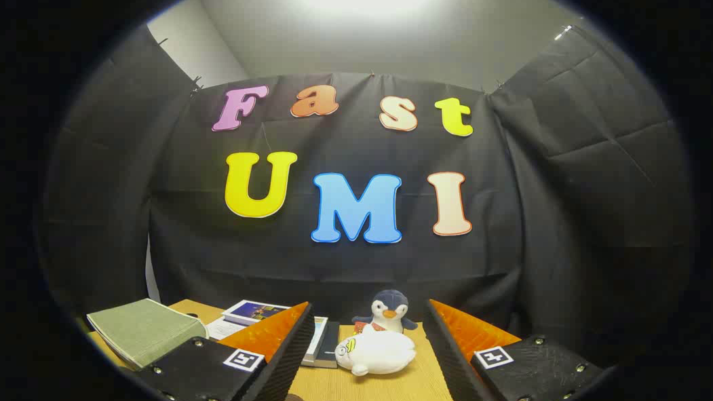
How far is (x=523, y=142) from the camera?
0.87 metres

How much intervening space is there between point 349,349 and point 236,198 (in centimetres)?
81.0

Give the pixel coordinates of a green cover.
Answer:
[143, 331]

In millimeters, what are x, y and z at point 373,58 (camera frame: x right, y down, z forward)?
(146, -1747, 1898)

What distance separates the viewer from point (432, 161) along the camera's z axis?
93.1cm

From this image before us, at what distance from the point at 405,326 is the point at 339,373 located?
0.25m

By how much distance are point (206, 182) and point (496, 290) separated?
1.45 m

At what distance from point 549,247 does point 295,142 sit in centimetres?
123.7

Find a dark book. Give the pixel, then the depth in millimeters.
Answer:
(326,348), 460 millimeters

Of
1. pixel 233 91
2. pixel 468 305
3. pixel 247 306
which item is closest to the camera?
pixel 247 306

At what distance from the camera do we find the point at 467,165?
0.92 metres

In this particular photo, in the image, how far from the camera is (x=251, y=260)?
82.7 centimetres

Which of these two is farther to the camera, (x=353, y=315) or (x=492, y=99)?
(x=492, y=99)

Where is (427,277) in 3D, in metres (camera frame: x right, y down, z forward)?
(0.277, 0.348, 0.798)

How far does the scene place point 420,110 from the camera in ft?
3.33

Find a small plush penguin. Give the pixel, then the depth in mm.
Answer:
[389,309], 512 mm

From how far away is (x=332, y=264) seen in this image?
82.8cm

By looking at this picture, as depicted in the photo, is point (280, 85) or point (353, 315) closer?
point (353, 315)

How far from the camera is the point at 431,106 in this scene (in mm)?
1029

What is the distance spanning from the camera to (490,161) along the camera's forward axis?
92.9 cm

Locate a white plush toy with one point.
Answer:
[377,353]
